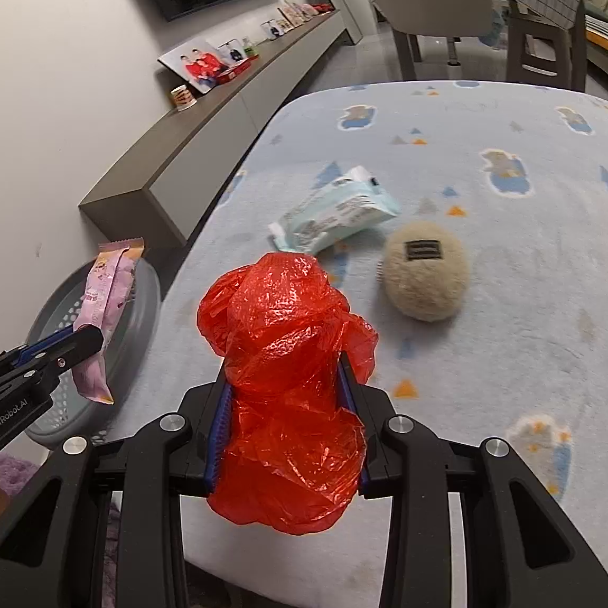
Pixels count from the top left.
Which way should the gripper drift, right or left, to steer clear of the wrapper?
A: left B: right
B: right
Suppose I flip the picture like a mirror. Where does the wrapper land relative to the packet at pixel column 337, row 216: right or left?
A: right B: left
A: right
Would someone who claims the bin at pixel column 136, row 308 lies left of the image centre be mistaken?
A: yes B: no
B: no
